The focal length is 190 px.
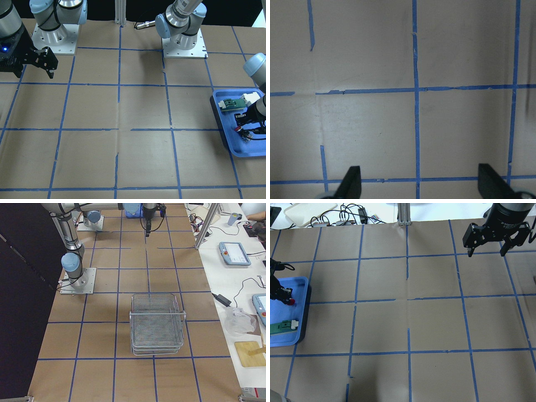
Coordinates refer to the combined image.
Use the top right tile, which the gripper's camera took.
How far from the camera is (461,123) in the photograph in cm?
48.6

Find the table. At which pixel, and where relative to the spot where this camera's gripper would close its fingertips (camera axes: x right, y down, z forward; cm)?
(419, 184), offset (2.8, 17.2, 35.4)

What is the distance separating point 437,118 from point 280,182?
45.7 cm

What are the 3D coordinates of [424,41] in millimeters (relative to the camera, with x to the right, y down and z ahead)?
(46, -135, 456)

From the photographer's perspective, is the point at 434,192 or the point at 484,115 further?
the point at 434,192

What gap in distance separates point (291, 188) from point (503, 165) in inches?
22.56

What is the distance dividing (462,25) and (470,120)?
232 mm

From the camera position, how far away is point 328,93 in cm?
47.8

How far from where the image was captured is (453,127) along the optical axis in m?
0.488

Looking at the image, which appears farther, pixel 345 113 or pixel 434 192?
pixel 434 192

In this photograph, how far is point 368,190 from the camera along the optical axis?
0.518 meters

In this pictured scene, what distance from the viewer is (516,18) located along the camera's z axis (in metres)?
0.446

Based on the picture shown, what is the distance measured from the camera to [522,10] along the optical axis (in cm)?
44.3

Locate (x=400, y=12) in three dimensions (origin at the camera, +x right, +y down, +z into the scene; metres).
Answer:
(-0.012, -0.200, 0.447)

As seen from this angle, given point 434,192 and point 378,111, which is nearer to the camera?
point 378,111

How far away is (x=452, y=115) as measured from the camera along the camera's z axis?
1.586 ft

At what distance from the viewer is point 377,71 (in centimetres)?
46.8

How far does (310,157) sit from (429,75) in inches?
14.71
